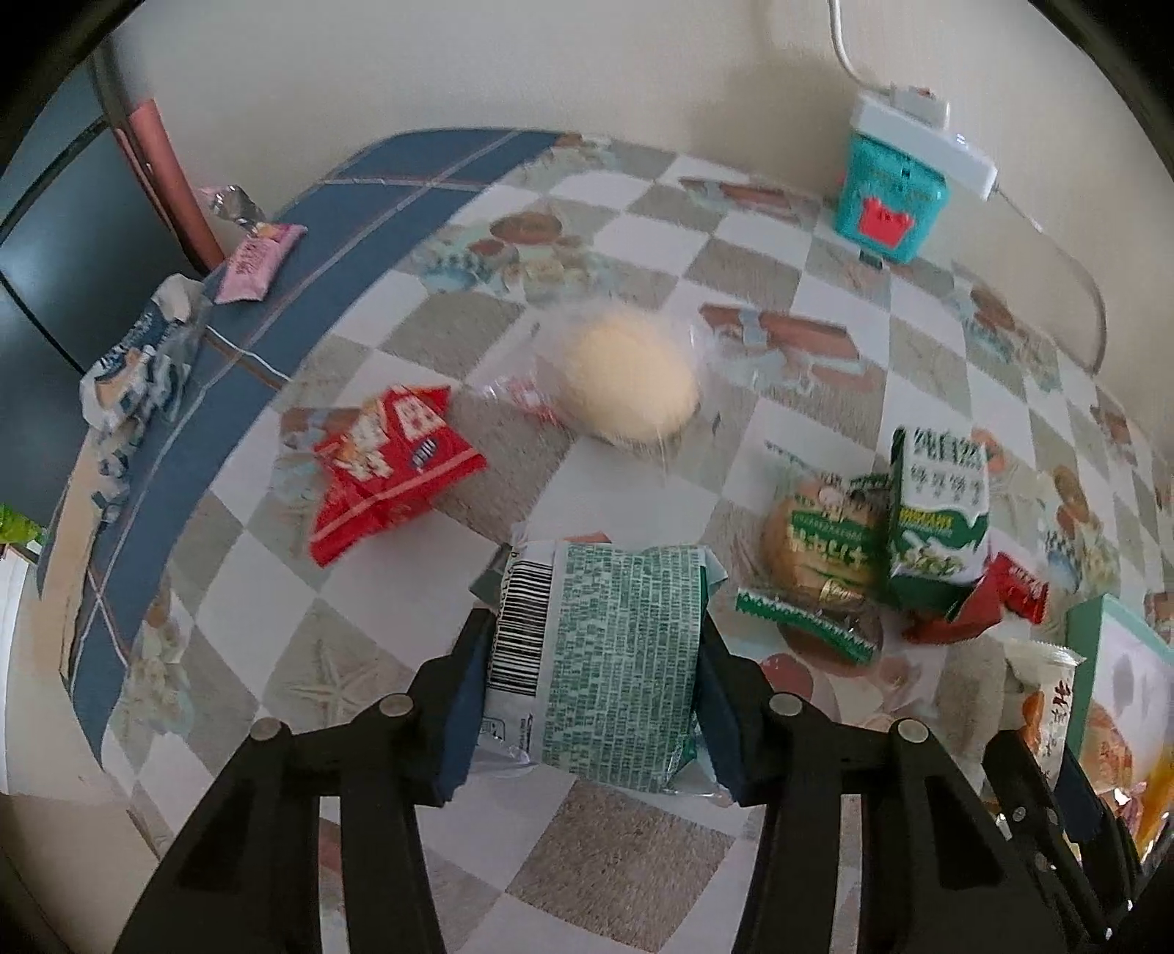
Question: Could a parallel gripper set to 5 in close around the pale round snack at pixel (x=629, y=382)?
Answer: yes

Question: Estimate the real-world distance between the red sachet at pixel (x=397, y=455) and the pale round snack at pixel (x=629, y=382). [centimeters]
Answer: 9.1

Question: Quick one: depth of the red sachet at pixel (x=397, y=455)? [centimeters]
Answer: 15.5

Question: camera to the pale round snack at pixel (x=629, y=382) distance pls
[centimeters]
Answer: 16.6

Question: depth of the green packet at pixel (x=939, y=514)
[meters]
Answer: 0.127

